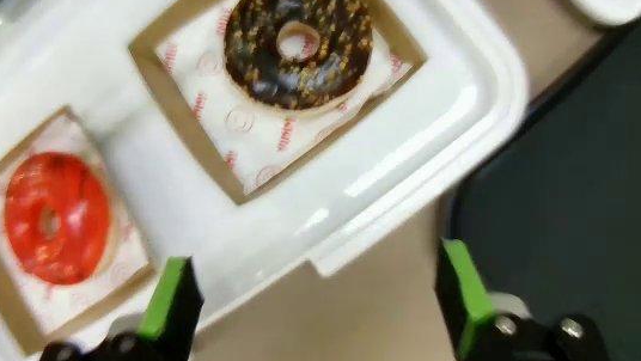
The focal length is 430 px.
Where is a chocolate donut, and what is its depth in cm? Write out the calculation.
Position in the image: (317, 7)
Edges: (226, 29), (369, 55)
Span in pixels = sqrt((369 - 226)^2 + (55 - 29)^2) = 145 px
Real span: about 9.0 cm
Depth = focal length * real span / span in pixels = 430 * 9.0 / 145 = 26.7 cm
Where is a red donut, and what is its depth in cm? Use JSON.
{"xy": [56, 200], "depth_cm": 25.0}
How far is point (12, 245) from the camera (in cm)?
25.6
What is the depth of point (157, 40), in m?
0.284
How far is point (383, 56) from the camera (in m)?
0.264
